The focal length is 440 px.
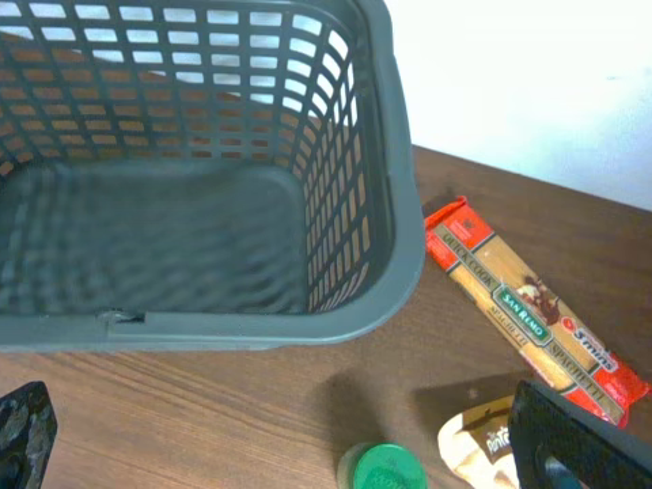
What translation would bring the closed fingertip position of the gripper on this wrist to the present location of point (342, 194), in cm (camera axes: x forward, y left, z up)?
(27.6, -2.2, 7.6)

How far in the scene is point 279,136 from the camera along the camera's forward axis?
0.506m

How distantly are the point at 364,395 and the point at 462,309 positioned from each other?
16.5 centimetres

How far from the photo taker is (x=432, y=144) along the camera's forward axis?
642 mm

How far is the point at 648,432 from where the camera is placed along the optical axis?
532 millimetres

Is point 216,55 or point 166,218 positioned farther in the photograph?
point 166,218

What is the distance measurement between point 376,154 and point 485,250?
1.042 feet

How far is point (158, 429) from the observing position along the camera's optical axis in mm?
447

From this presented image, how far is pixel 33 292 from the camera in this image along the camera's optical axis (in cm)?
45.2

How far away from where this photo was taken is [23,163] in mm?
490

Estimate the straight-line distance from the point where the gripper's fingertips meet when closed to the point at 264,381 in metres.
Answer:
0.411

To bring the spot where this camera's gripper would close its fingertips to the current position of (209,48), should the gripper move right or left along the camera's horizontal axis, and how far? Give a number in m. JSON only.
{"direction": "left", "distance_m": 0.098}

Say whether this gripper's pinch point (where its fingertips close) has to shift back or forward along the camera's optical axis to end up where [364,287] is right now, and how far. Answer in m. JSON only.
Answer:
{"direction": "forward", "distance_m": 0.161}

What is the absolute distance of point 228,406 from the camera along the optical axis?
0.468 m

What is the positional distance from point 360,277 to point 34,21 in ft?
1.142

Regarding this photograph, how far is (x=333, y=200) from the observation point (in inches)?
15.79

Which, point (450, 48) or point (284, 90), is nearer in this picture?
point (284, 90)

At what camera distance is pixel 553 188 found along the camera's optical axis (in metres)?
0.655

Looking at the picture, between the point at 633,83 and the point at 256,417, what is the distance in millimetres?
530

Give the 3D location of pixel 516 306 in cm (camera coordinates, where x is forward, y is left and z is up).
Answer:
(53.5, -22.1, -7.2)

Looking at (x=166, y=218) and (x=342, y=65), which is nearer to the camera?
(x=342, y=65)

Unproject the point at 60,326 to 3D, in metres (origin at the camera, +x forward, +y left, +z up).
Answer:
(0.218, 0.139, -0.043)

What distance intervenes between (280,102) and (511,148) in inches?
13.08

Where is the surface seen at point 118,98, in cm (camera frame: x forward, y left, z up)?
(43.8, 21.5, 15.2)

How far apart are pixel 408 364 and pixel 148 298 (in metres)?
0.304

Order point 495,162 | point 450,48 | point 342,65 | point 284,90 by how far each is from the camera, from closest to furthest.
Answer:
point 342,65, point 284,90, point 450,48, point 495,162

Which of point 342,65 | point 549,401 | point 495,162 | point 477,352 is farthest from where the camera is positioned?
point 495,162
